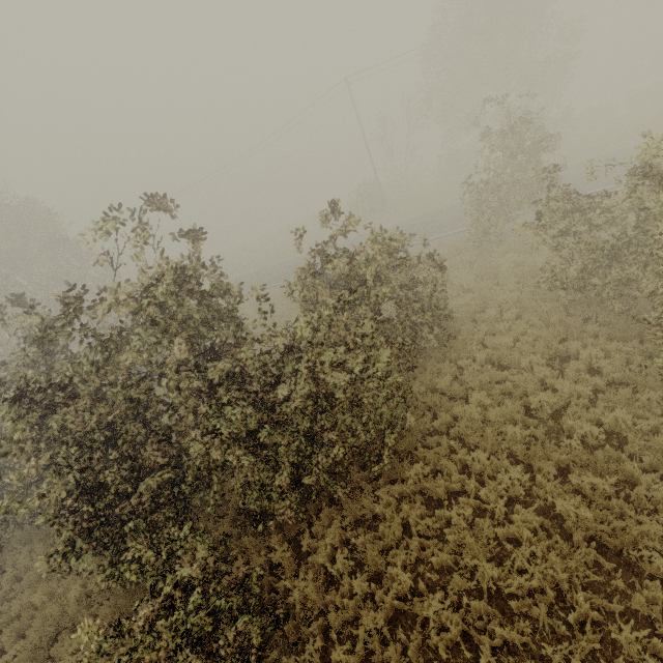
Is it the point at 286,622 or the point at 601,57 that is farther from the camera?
the point at 601,57

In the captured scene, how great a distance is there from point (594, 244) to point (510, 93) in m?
25.7

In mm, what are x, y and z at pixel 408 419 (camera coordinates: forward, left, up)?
(7207, -1678, -1903)

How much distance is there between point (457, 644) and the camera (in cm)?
515

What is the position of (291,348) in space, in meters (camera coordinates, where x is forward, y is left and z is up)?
(7.73, 0.93, -0.40)

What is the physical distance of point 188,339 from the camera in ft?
20.5

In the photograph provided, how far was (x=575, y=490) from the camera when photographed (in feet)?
20.6

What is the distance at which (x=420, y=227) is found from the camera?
2397cm

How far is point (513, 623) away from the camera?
5.11 metres

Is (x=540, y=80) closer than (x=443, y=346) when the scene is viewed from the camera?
No

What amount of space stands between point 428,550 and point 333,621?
2093 mm

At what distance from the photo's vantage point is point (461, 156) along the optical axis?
31.2 meters

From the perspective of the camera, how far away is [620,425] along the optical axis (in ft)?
22.1

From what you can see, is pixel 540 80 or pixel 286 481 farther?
pixel 540 80

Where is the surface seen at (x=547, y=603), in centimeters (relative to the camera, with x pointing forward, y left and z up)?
(490, -319, -402)

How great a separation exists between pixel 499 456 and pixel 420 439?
5.97 feet

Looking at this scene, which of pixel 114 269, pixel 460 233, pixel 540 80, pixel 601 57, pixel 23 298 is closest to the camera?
pixel 114 269

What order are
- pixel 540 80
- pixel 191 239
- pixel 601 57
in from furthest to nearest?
1. pixel 601 57
2. pixel 540 80
3. pixel 191 239

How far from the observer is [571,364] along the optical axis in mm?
8523

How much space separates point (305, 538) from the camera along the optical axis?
23.7ft

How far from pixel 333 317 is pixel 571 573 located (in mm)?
5452

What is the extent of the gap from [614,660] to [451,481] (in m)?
3.39
